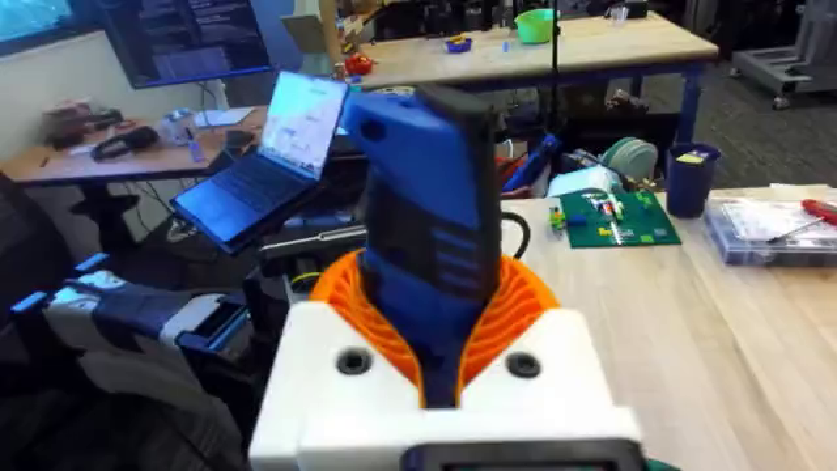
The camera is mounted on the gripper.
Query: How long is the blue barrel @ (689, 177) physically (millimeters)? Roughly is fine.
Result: 118 mm
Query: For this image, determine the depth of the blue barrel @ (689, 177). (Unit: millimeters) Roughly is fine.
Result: 734 mm
